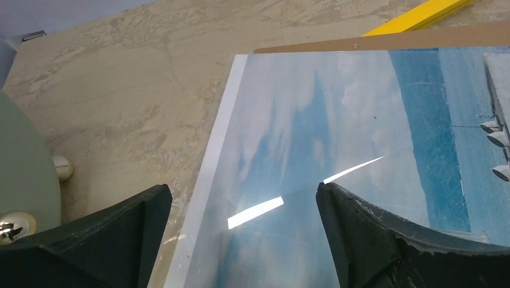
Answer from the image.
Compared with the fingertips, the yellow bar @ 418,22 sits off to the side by 175 mm right.
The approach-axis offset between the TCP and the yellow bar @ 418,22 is 194 mm.
